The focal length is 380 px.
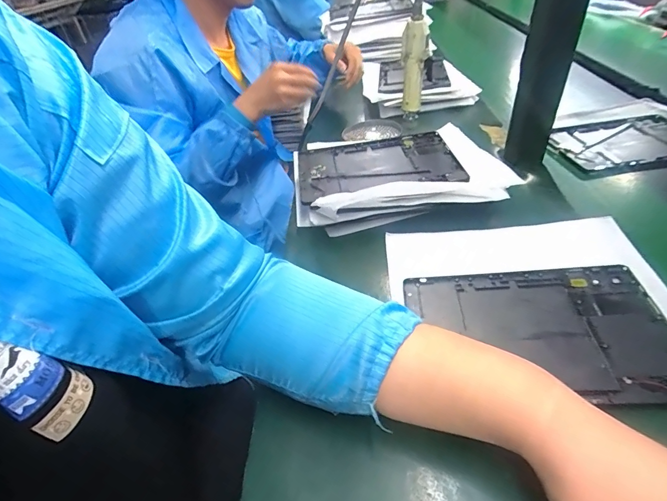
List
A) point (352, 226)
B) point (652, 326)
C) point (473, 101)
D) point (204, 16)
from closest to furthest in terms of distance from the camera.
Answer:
point (652, 326) < point (352, 226) < point (204, 16) < point (473, 101)

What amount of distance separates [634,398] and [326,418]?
0.256 metres

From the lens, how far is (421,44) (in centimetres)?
61.1

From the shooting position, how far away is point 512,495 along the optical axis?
0.864ft

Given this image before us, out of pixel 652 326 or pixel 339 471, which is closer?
pixel 339 471

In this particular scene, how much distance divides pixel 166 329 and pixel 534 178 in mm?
530

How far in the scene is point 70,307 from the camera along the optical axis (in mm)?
227

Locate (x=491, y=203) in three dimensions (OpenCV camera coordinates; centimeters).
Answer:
(20.4, -6.0, 49.3)

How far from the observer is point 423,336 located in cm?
29.9

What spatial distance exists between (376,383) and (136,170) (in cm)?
23.3

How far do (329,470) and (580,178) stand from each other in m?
0.570

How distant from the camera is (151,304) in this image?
0.999ft

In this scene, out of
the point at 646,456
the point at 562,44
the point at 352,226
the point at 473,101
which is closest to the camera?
the point at 646,456

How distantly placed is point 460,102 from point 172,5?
0.572 metres

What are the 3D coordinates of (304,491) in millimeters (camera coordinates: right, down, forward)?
(-22, 187, 297)

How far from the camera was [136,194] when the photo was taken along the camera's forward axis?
0.268 m

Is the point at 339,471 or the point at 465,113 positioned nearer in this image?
the point at 339,471

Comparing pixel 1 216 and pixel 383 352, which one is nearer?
pixel 1 216

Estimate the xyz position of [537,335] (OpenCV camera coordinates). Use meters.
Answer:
(0.199, 0.083, 0.373)

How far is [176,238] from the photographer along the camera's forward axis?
293 millimetres

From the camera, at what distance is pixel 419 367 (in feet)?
0.925

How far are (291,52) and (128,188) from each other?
0.822 m

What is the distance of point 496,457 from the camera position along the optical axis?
27.4 cm
